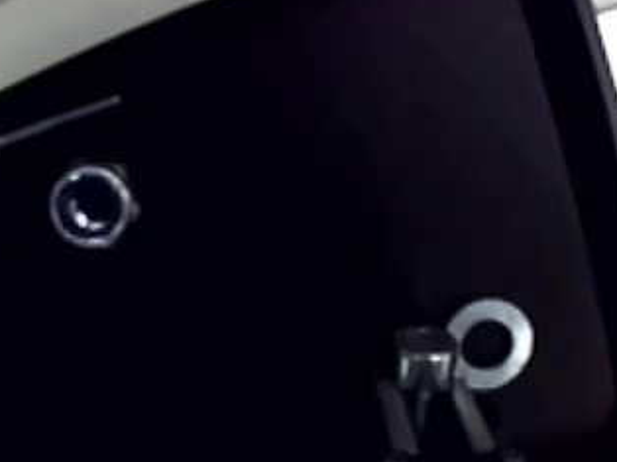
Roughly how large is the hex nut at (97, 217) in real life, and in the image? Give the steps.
True size ~ 1.9 cm
Edges: (72, 168), (111, 245)
Size in the image = sqrt((111 - 72)**2 + (245 - 168)**2) = 86 px
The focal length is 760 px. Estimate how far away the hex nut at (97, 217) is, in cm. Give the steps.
Distance = focal length * true size / size in the image = 760 * 1.9 / 86 = 16.8 cm
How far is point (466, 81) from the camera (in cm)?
15.3
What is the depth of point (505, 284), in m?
0.172
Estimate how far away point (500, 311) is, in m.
0.174
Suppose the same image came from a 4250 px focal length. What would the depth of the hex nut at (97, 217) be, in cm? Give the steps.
Distance = focal length * true size / size in the image = 4250 * 1.9 / 86 = 93.9 cm
